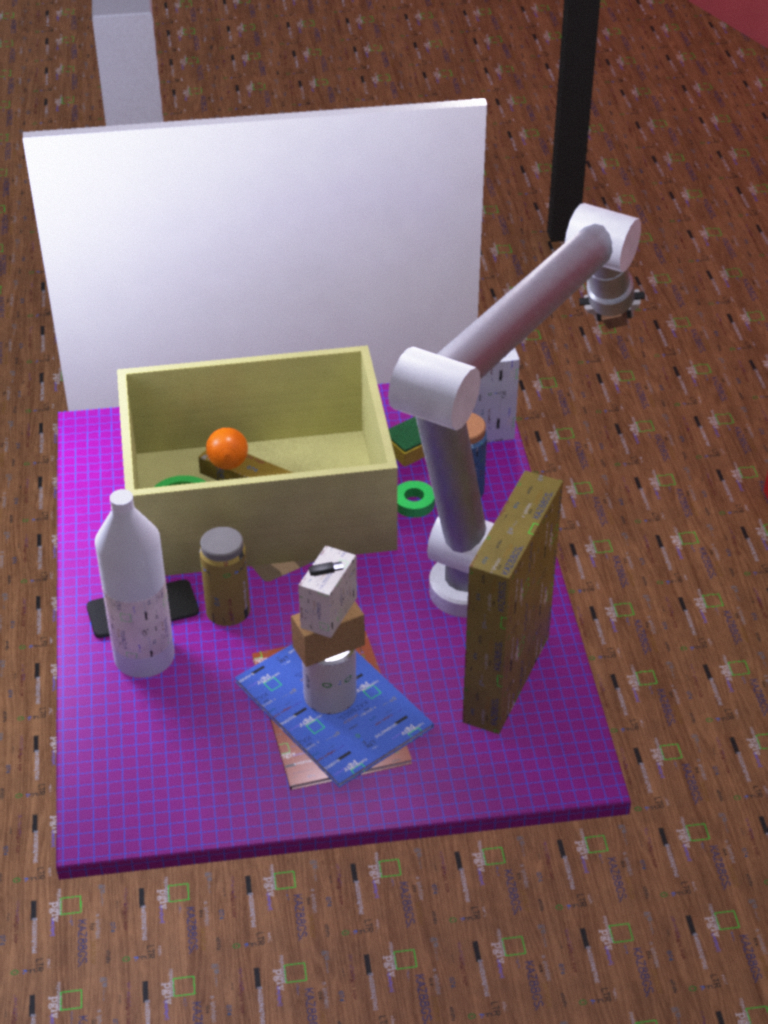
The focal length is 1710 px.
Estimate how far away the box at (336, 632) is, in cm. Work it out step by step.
Physical span ≈ 9.9 cm
Endpoints: (292, 642), (364, 627)
Apparent span = √((364 − 292)² + (642 − 627)²) = 74 px
Depth = focal length × physical span ÷ apparent span = 1710 × 9.9 ÷ 74 = 228.8 cm
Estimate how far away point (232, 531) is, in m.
2.455
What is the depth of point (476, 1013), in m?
3.024
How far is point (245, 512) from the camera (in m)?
2.538
